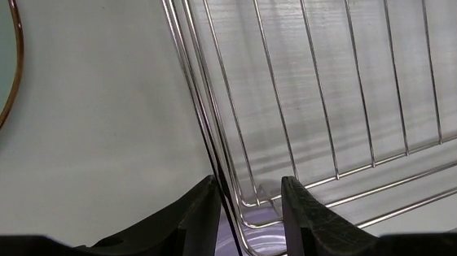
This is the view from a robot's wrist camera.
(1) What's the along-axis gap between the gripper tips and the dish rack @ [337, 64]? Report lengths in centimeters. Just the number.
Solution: 10.8
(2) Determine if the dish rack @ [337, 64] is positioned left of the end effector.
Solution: nope
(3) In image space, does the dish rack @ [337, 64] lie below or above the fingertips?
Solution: above
